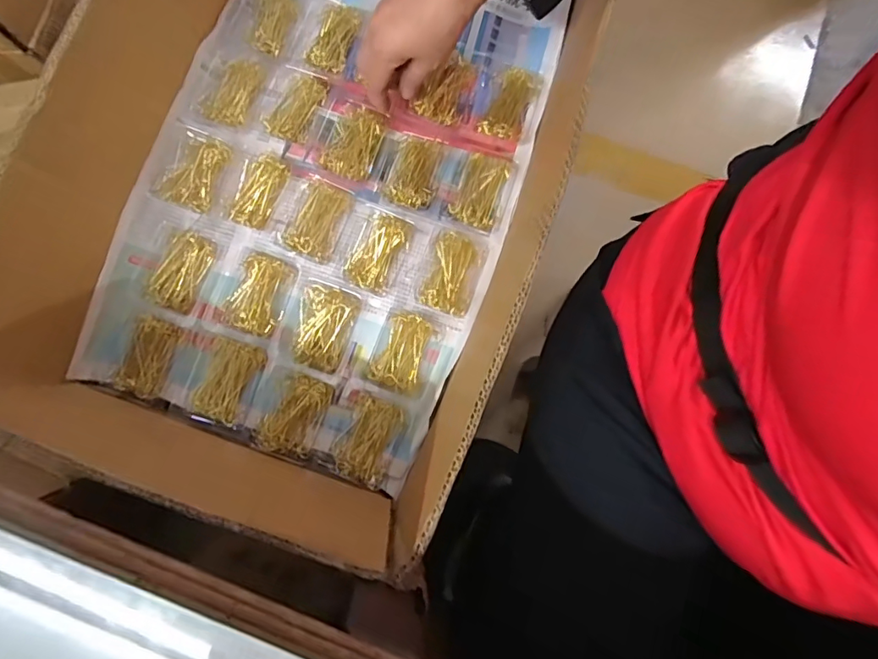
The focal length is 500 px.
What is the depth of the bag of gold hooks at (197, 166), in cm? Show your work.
Edge pixels: (208, 134), (178, 206)
Real size ≈ 7.5 cm
Size in pixels = √((208 − 178)² + (206 − 134)²) = 78 px
Distance from the camera = focal length × real size / size in pixels = 500 × 7.5 / 78 = 48.1 cm
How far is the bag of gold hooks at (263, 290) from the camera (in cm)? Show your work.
Edge pixels: (272, 255), (242, 333)
Real size ≈ 7.7 cm
Size in pixels = √((272 − 242)² + (333 − 255)²) = 84 px
Distance from the camera = focal length × real size / size in pixels = 500 × 7.7 / 84 = 45.8 cm
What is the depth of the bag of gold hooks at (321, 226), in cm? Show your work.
Edge pixels: (334, 185), (301, 256)
Real size ≈ 7.4 cm
Size in pixels = √((334 − 301)² + (256 − 185)²) = 78 px
Distance from the camera = focal length × real size / size in pixels = 500 × 7.4 / 78 = 47.4 cm
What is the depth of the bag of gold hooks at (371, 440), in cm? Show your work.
Edge pixels: (385, 399), (353, 482)
Real size ≈ 8.0 cm
Size in pixels = √((385 − 353)² + (482 − 399)²) = 89 px
Distance from the camera = focal length × real size / size in pixels = 500 × 8.0 / 89 = 44.9 cm
